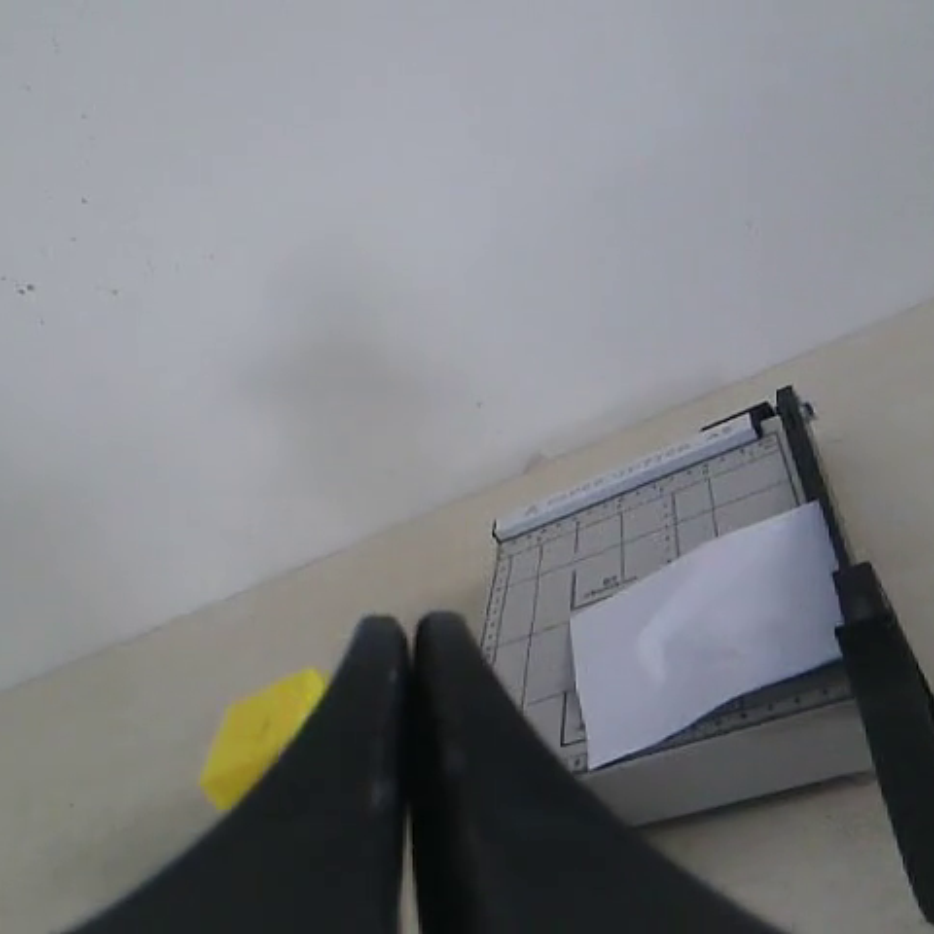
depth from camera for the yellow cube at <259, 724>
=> 20.3 inches.
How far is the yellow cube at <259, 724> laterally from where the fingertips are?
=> Left by 3.1 inches.
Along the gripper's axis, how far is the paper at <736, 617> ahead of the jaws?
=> 9.7 inches.
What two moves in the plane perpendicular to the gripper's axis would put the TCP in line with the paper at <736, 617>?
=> Right by 5.4 inches; down by 5.7 inches.
